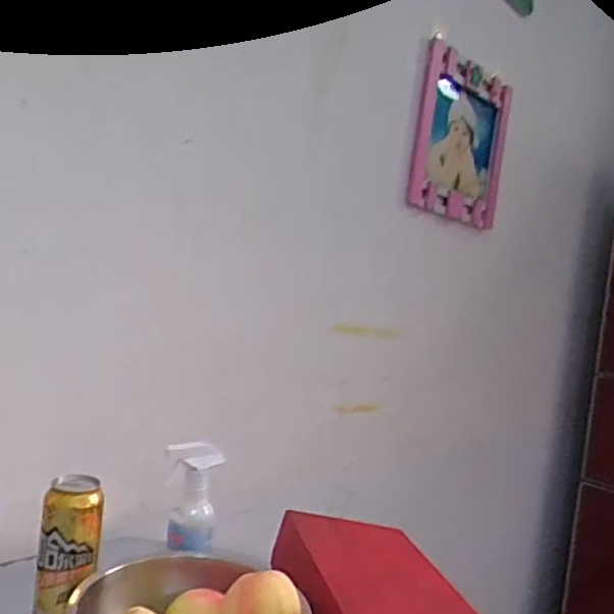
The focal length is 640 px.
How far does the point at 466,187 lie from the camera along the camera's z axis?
1513 mm

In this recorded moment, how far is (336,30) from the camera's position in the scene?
1.156 m

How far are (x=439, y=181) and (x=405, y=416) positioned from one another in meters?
0.804

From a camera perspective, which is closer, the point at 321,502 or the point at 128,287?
the point at 128,287

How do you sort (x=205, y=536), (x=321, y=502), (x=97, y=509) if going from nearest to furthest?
(x=97, y=509) → (x=205, y=536) → (x=321, y=502)

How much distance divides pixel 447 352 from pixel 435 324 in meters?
0.229

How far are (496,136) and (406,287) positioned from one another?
18.03 inches

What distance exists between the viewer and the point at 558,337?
1.929m

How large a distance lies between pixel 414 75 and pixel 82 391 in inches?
35.54

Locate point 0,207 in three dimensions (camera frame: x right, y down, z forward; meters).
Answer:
(-0.405, -0.131, 0.844)

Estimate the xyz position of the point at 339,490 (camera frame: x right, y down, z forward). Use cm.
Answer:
(7.1, 40.3, 140.8)

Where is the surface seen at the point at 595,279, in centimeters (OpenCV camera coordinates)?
(84.8, -8.0, 188.2)

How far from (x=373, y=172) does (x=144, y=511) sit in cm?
81.6

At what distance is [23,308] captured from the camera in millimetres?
903

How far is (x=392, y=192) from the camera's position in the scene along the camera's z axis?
54.56 inches

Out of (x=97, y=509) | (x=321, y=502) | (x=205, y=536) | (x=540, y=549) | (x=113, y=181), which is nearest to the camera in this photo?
(x=97, y=509)

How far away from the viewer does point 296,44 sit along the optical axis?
1.110 metres

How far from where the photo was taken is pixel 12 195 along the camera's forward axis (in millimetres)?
850

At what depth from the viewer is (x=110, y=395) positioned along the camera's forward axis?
39.74 inches

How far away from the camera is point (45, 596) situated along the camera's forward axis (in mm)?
709

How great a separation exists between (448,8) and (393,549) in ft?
3.447

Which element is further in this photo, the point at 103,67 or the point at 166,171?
the point at 166,171

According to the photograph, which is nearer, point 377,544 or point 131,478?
point 377,544
